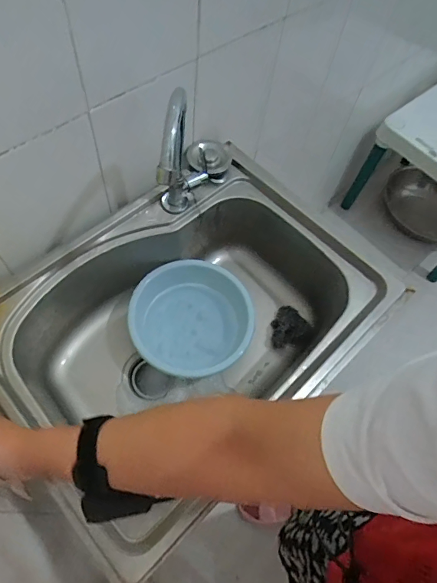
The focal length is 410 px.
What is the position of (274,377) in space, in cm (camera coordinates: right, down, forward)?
(10.5, 16.1, 78.7)

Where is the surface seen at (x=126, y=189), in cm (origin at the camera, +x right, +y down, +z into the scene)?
(-16.5, -18.3, 73.0)

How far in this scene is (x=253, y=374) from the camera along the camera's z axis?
78.7cm

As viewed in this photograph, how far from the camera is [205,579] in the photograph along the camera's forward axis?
1089 millimetres

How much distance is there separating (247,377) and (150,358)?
191 millimetres

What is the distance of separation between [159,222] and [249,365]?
319mm

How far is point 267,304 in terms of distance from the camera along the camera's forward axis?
2.774 ft

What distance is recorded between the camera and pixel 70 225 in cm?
70.5

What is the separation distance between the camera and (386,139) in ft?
4.508

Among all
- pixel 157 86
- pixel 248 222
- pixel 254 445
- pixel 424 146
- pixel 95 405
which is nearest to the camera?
pixel 254 445

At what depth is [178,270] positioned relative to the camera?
30.82 inches

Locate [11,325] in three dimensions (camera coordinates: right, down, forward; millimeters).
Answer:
(-312, 51, 613)

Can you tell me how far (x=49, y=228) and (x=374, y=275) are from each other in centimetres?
55.2

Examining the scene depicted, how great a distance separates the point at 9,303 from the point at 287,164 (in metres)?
1.367

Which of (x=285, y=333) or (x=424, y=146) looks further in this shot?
(x=424, y=146)

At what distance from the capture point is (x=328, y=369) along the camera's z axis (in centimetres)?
61.3

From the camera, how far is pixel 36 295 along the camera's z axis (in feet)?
2.112

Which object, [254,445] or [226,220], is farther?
[226,220]

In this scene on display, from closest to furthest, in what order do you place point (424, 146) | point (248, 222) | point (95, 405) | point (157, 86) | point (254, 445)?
point (254, 445)
point (157, 86)
point (95, 405)
point (248, 222)
point (424, 146)

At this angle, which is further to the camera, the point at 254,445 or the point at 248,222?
the point at 248,222

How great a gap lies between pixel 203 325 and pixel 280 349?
158 mm

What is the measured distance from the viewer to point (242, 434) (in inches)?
12.92

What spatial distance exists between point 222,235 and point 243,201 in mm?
97
